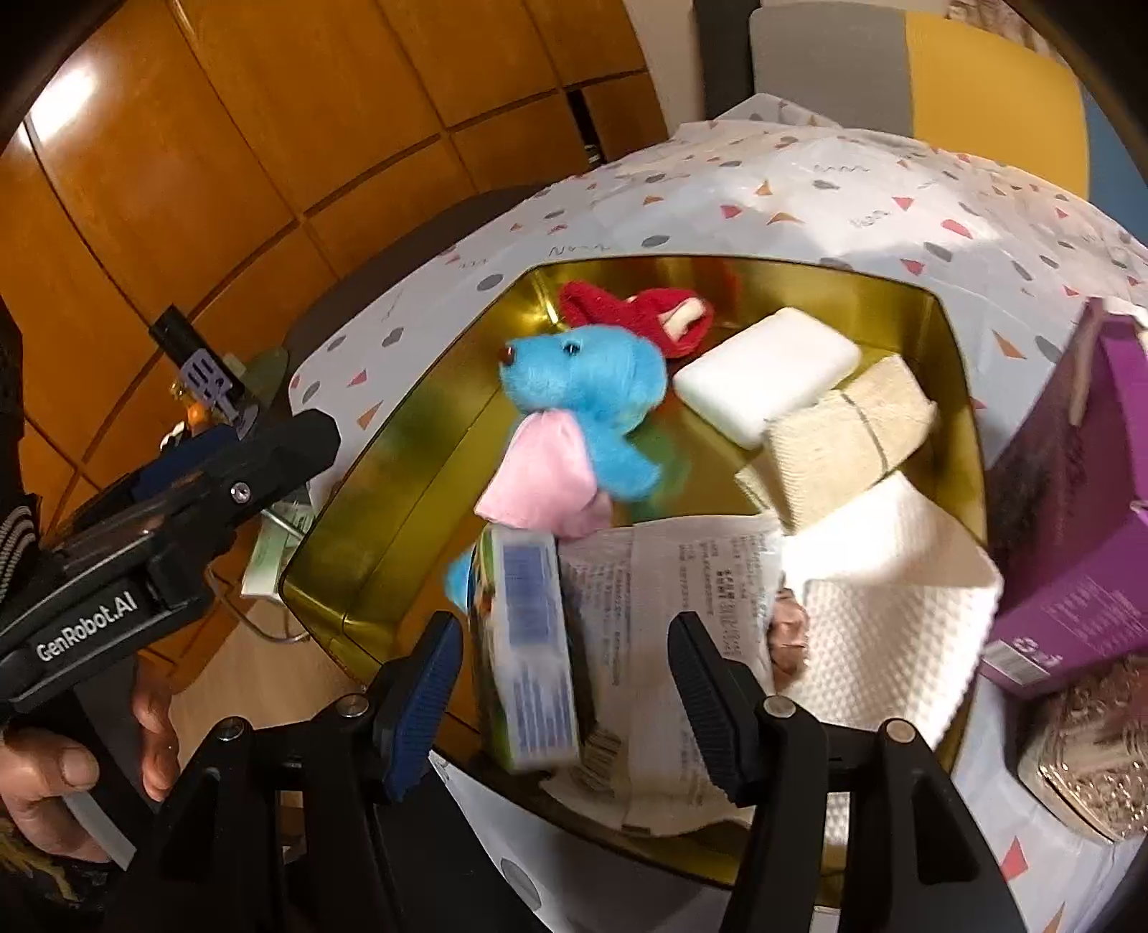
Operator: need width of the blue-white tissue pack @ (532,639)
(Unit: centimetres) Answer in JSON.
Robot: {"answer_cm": 2.8}
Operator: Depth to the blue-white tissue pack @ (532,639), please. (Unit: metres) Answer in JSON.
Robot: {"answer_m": 0.131}
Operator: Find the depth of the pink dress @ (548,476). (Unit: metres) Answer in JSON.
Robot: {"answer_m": 0.191}
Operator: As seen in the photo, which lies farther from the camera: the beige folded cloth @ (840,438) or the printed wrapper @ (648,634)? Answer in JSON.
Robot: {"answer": "beige folded cloth"}
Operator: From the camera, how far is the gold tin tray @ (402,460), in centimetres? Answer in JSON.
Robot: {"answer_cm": 24.1}
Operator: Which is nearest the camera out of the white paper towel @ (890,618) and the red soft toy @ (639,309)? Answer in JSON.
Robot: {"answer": "white paper towel"}
